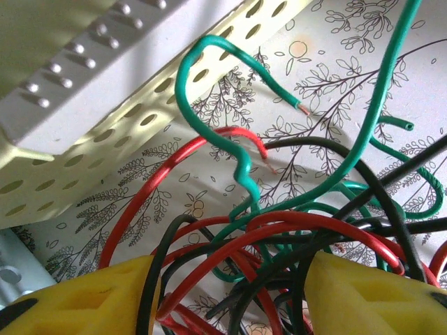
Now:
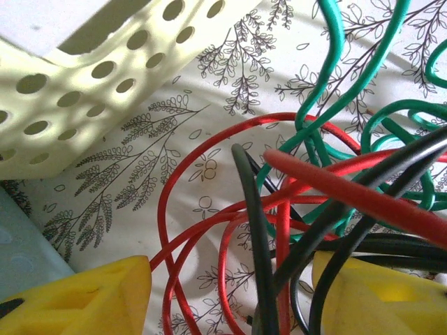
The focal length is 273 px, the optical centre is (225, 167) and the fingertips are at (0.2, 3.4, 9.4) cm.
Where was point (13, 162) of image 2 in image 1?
[21, 212]
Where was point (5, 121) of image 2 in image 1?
[19, 186]
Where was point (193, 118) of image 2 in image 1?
[182, 163]
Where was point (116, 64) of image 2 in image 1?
[115, 129]
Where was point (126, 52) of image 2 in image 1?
[124, 120]
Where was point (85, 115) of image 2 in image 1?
[86, 168]
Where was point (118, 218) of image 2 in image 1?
[115, 254]
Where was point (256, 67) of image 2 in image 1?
[238, 117]
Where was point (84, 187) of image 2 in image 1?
[84, 225]
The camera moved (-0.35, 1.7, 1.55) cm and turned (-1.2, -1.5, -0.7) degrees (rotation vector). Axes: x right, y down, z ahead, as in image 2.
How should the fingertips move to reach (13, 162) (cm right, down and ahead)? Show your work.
Match in image 1: (21, 212)
Lens distortion: small
With the camera's turn undone = (21, 212) rotated by (1.2, 1.5, 0.7) degrees = (32, 203)
Shift in y = 203 - 162 = 41 px
Pixels from centre = 203 - 167 = 36 px
Depth = (focal length · move down - pixels from centre · move ahead) / shift = (273 · 1.7 - 36 · 1.55) / 41 = (464.1 - 55.8) / 41 = 408.3 / 41 = 10.0 cm
Right of the camera = (x - centre x) · depth / focal length = (13 - 225) · 10.0 / 273 = -7.8 cm
Down from the camera = (y - centre y) · depth / focal length = (162 - 167) · 10.0 / 273 = -0.2 cm
From the fingertips = (right, down, depth) - fingertips = (-7.8, -0.2, 10.0) - (0.2, 3.4, 9.4) = (-8.0, -3.6, 0.6) cm
Would closing now pinch that exact spot? no
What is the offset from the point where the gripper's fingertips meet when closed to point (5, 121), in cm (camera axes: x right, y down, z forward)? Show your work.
Match in image 1: (19, 186)
Lens distortion: small
With the camera's turn undone = (19, 186) rotated by (1.2, 1.5, 0.7) degrees = (30, 178)
Shift in y = 178 - 121 = 57 px
Pixels from centre = 178 - 167 = 11 px
Depth = (focal length · move down - pixels from centre · move ahead) / shift = (273 · 1.7 - 11 · 1.55) / 57 = (464.1 - 17.05) / 57 = 447.05 / 57 = 7.8 cm
Right of the camera = (x - centre x) · depth / focal length = (5 - 225) · 7.8 / 273 = -6.3 cm
Down from the camera = (y - centre y) · depth / focal length = (121 - 167) · 7.8 / 273 = -1.3 cm
From the fingertips = (right, down, depth) - fingertips = (-6.3, -1.3, 7.8) - (0.2, 3.4, 9.4) = (-6.5, -4.7, -1.6) cm
Would closing now pinch that exact spot? no
